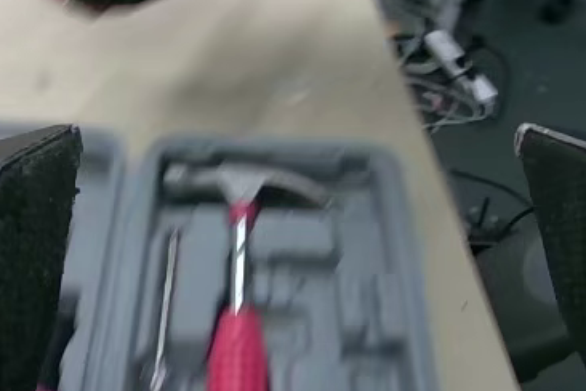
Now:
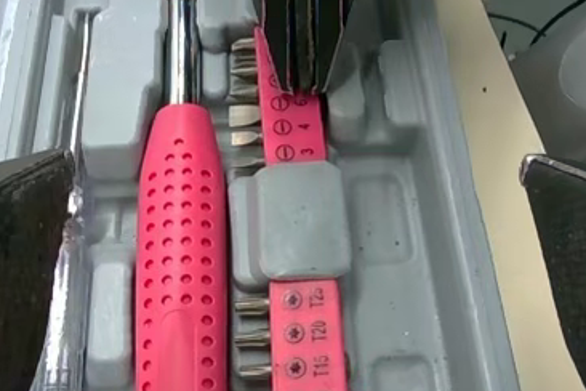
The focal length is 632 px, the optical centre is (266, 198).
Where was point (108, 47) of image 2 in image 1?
[189, 263]
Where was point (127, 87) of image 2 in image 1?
[203, 294]
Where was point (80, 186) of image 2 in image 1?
[166, 363]
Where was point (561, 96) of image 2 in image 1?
[521, 286]
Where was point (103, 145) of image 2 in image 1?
[185, 336]
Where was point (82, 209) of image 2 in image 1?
[166, 380]
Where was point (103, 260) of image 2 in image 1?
out of view
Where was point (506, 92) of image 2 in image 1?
[466, 307]
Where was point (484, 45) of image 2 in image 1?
[452, 270]
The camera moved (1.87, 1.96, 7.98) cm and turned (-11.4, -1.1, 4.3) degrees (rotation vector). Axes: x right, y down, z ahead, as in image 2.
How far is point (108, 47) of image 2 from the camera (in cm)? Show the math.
Match in image 1: (189, 263)
Lens distortion: small
Corrected for the turn = (189, 263) rotated by (11.4, 1.1, -4.3) degrees = (202, 142)
Shift in y = 142 − 47 = 95 px
Pixels from centre = 142 − 198 = -56 px
Depth = (focal length × move down − pixels from centre × move ahead) / shift = (632 × 1.96 − (-56) × 7.98) / 95 = (1238.72 − (-446.88)) / 95 = 1685.6 / 95 = 17.7 cm
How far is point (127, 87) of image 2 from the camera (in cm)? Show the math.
Match in image 1: (203, 294)
Lens distortion: small
Corrected for the turn = (203, 294) rotated by (11.4, 1.1, -4.3) degrees = (218, 171)
Shift in x = 218 − 127 = 91 px
Pixels from centre = 218 − 266 = -48 px
Depth = (focal length × move right − pixels from centre × move ahead) / shift = (632 × 1.87 − (-48) × 7.98) / 91 = (1181.84 − (-383.04)) / 91 = 1564.88 / 91 = 17.2 cm
